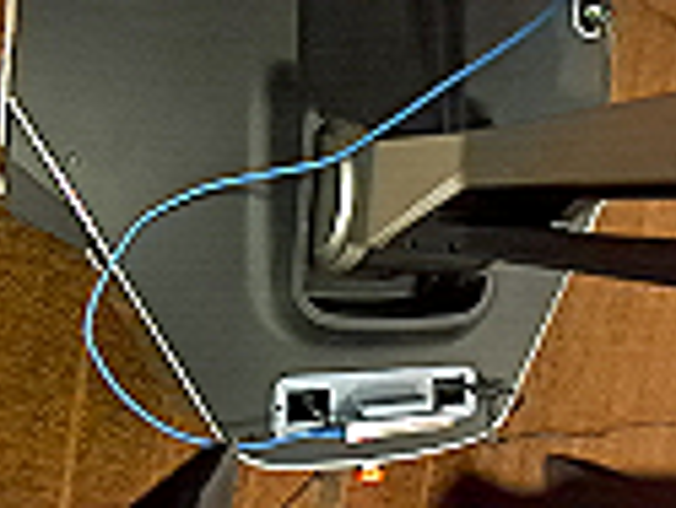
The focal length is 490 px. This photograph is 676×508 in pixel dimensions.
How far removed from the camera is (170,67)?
0.39 meters

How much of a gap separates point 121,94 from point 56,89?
0.151ft

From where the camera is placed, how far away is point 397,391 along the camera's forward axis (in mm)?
494

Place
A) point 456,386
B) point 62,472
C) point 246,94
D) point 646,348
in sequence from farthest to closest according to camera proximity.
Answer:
point 646,348, point 62,472, point 456,386, point 246,94

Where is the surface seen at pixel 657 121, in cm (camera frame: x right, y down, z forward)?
(12.1, -5.0, 19.4)

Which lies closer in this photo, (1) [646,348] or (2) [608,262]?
(2) [608,262]

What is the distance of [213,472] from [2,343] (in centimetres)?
65.8

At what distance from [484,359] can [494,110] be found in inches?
10.52

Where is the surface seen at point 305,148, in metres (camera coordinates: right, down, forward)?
(-0.027, -0.088, 0.408)

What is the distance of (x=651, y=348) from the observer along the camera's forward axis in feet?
4.01

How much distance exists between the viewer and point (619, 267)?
0.21 meters

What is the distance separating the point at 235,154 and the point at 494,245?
0.778ft

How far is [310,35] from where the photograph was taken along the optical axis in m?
0.46

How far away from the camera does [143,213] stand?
0.39 metres

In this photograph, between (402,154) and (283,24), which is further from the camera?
(283,24)

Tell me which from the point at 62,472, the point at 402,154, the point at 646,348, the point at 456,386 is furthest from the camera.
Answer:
the point at 646,348

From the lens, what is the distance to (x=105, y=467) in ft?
2.25

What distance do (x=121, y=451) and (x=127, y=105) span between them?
532 mm

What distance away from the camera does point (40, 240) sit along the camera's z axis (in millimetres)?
619

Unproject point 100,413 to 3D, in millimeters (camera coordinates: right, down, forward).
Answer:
(-337, 227, 676)

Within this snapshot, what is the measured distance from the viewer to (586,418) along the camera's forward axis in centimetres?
116.2

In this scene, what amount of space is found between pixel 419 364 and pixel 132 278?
28.8cm
